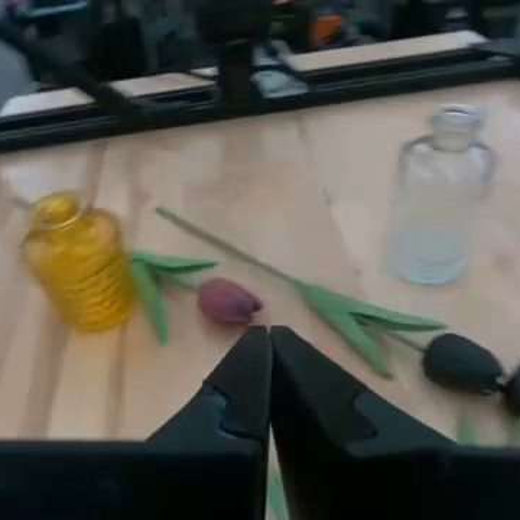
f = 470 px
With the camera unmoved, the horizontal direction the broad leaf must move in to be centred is right.
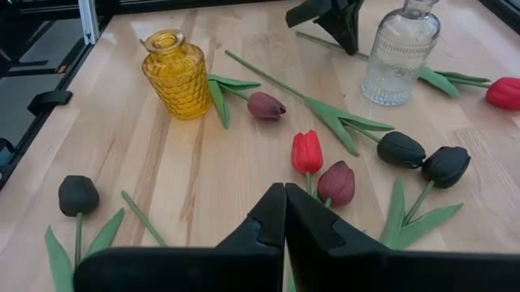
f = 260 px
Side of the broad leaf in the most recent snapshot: left.
